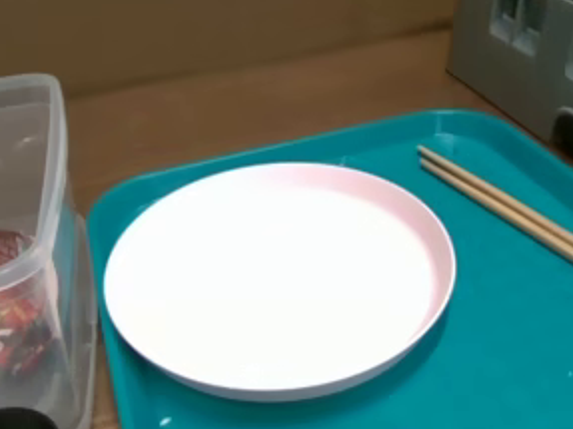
1. What is the distance between the camera and the point at (236,82)? (Unit: centimeters) Tell me briefly.
Looks like 59.7 cm.
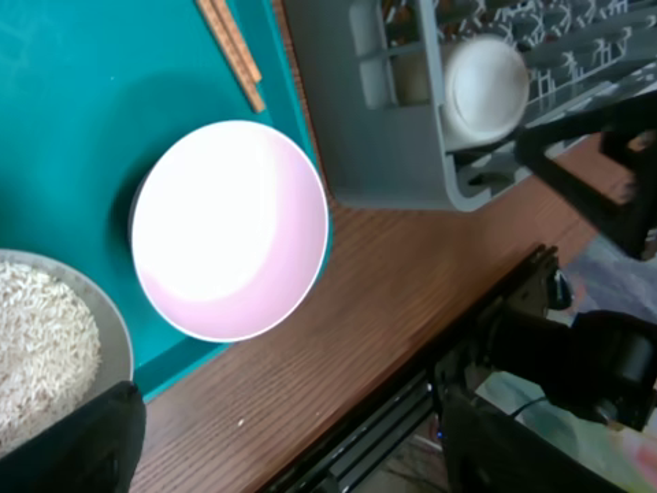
2. What is the distance between the camera and the point at (513,297)? (Unit: centimeters) Tell me briefly.
Looks like 48.1 cm.
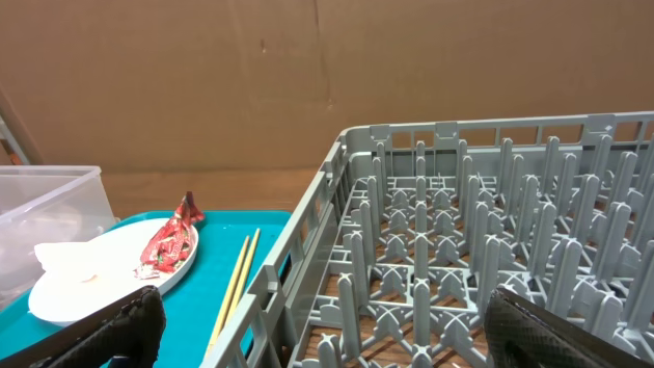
3. What is the distance between the camera and the point at (219,117)? (Unit: centimeters) Tell me briefly.
Looks like 65.0 cm.
